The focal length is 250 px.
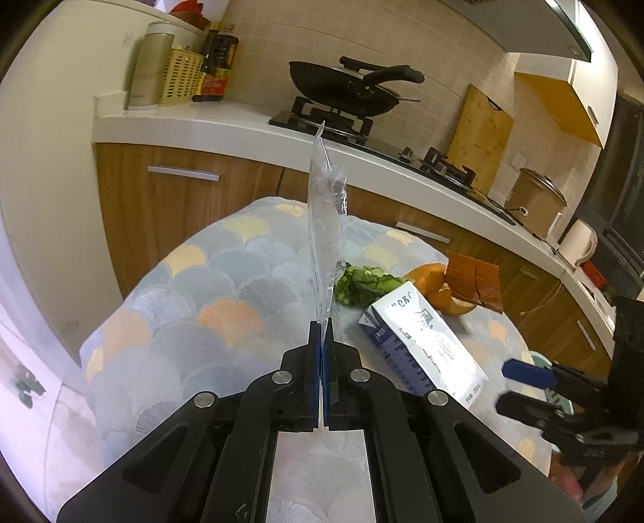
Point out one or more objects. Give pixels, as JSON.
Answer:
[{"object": "clear plastic bag", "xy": [326, 225]}]

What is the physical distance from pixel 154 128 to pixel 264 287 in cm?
33.7

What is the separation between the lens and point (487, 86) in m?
0.691

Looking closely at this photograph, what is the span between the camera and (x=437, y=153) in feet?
2.191

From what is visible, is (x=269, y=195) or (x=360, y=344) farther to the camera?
(x=269, y=195)

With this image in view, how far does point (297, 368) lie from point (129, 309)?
175 millimetres

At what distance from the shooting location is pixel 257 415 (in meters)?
0.060

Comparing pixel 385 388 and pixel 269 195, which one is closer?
pixel 385 388

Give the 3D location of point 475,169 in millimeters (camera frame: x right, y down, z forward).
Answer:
(690, -434, 898)

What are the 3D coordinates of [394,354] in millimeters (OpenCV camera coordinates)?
(64, 78, 203)

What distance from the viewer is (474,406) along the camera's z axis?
204 millimetres

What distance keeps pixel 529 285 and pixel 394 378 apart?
79.4 cm

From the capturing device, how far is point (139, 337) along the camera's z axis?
0.500 feet

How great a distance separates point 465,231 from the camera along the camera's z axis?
0.487 meters

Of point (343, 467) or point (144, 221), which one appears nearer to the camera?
point (343, 467)

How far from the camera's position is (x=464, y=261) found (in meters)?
0.254

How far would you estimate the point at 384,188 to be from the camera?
40.7 centimetres

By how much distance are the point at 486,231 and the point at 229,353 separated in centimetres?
56.1
